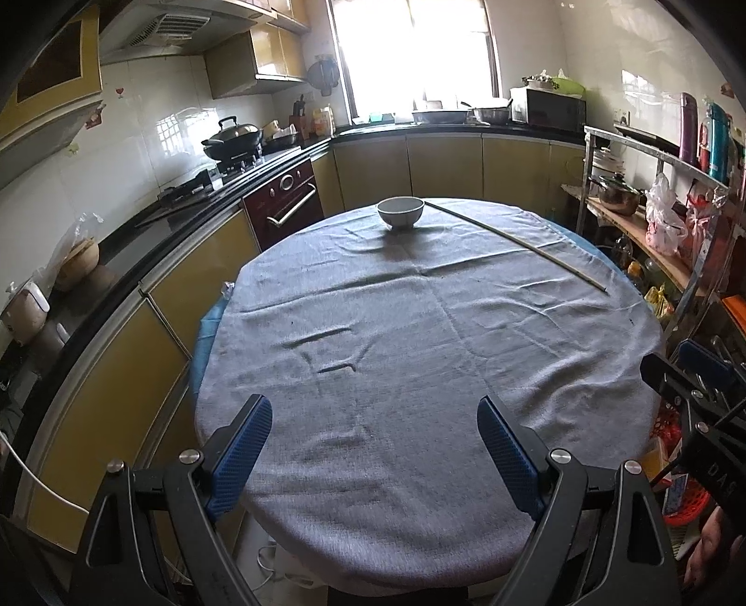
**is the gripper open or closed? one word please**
open

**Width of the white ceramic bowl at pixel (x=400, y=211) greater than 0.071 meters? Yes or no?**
Yes.

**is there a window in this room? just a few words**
yes, at the back

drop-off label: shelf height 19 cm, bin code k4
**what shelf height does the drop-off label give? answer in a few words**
19 cm

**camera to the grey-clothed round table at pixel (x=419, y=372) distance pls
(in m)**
0.351 meters.

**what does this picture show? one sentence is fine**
a kitchen with a round cloth-covered table holding a bowl and a long thin stick, seen from behind a black and blue gripper, with counters, a stove and a cluttered shelf around it.

